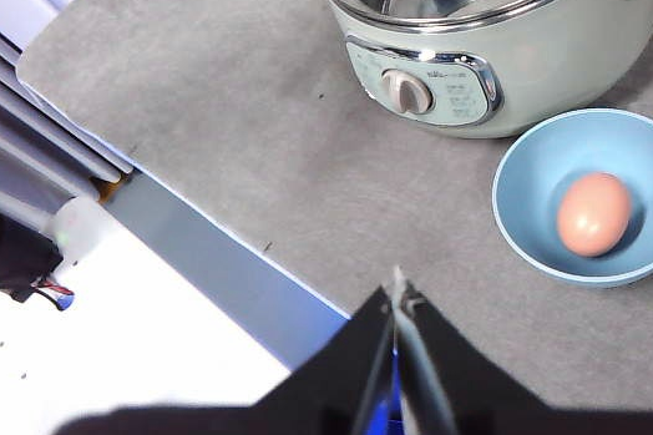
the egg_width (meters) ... 0.042
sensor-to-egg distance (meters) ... 0.350
